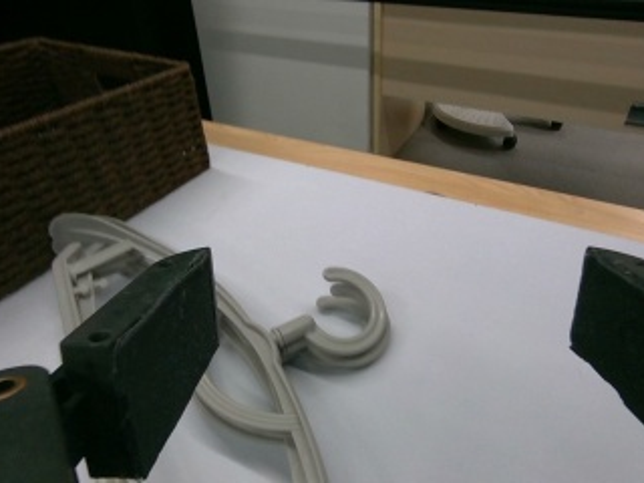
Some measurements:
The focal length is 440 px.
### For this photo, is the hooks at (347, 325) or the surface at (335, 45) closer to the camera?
the hooks at (347, 325)

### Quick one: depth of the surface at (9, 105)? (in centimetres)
56.0cm

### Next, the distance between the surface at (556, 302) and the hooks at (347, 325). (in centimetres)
16.2cm

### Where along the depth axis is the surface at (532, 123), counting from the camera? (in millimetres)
2034mm

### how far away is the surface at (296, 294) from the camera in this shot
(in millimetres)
350mm

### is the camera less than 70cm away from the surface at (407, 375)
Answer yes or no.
yes

